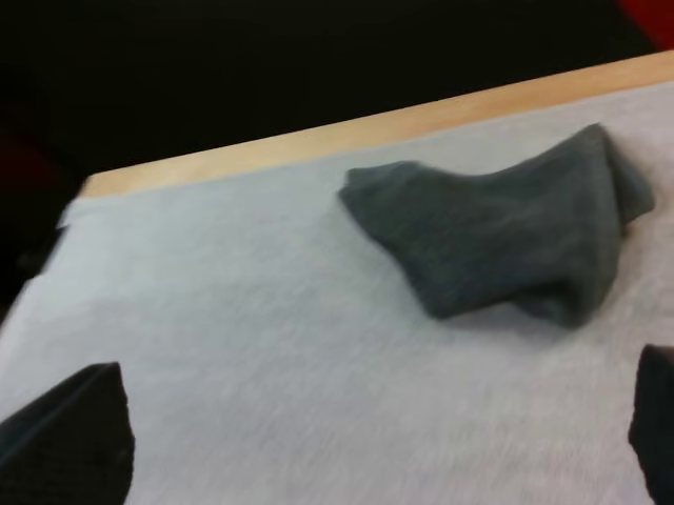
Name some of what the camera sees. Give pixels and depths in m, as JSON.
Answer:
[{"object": "crumpled towel", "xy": [504, 236], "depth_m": 0.398}]

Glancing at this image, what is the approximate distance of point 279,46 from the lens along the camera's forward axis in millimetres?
884

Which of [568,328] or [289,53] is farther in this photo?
[289,53]

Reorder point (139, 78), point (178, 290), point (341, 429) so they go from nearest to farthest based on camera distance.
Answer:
point (341, 429)
point (178, 290)
point (139, 78)

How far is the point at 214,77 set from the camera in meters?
0.920

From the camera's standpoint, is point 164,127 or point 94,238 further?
point 164,127

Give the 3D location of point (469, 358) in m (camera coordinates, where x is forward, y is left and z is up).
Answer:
(0.421, -0.082, -0.063)

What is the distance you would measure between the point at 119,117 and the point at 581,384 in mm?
802

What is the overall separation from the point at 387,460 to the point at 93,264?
17.93 inches

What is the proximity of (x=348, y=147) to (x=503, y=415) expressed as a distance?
0.307 metres

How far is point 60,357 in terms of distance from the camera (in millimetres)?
659

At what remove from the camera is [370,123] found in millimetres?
604

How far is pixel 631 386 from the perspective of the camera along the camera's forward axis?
361 mm

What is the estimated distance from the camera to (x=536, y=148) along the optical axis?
1.591 ft

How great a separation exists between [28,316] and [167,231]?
202mm

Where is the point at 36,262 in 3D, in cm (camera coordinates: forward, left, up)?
(79.2, 37.7, 0.0)

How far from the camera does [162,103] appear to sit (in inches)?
36.90

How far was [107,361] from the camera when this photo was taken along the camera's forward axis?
612 millimetres
